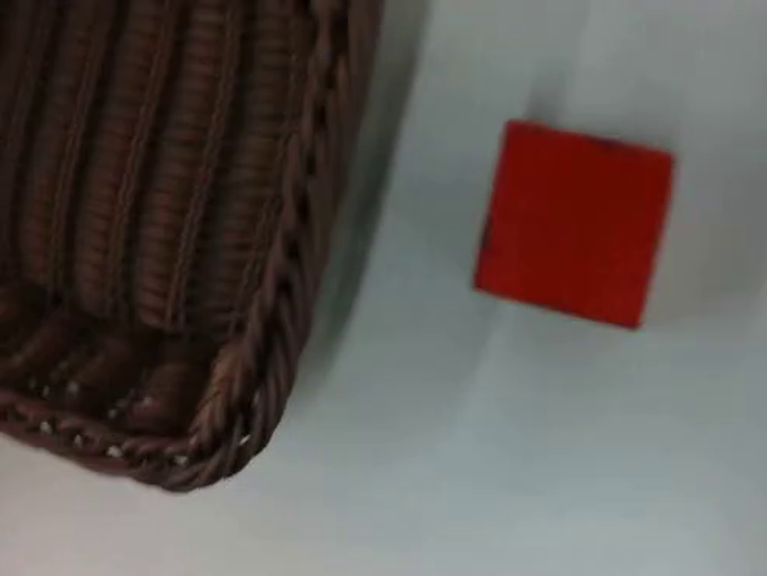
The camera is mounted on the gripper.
Not the length, the width: how wide is the red cube (cm)? No need to be exact. Answer: Around 5 cm.
